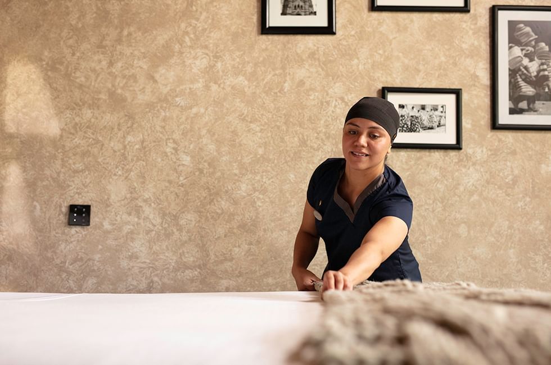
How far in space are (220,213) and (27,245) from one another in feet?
3.22

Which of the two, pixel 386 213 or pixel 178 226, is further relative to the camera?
pixel 178 226

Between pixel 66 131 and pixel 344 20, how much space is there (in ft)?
4.95

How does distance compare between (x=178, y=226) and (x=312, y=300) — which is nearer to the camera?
(x=312, y=300)

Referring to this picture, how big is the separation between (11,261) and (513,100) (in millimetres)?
2637

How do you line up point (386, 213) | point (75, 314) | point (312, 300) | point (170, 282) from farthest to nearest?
1. point (170, 282)
2. point (386, 213)
3. point (312, 300)
4. point (75, 314)

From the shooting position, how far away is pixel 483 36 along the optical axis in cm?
250

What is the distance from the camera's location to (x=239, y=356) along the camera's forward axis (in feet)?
2.31

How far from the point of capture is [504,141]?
2.47m

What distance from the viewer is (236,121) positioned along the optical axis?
2.47m

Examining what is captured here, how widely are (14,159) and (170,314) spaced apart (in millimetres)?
1961

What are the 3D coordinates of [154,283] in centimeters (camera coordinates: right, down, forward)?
(-60, 50, 243)

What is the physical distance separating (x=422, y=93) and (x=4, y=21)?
2150 millimetres

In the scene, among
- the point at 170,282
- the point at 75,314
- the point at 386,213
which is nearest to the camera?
the point at 75,314

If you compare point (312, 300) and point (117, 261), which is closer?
point (312, 300)

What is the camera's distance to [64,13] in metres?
2.51

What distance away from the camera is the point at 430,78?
2.48 meters

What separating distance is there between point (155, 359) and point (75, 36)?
2208 millimetres

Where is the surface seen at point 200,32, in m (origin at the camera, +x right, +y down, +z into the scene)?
(-0.38, -0.76, 2.50)

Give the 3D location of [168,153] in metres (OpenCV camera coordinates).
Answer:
(-0.53, -0.14, 2.47)

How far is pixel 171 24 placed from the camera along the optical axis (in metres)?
2.50

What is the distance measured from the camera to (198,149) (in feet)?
8.09

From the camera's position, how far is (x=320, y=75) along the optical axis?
2.47 metres
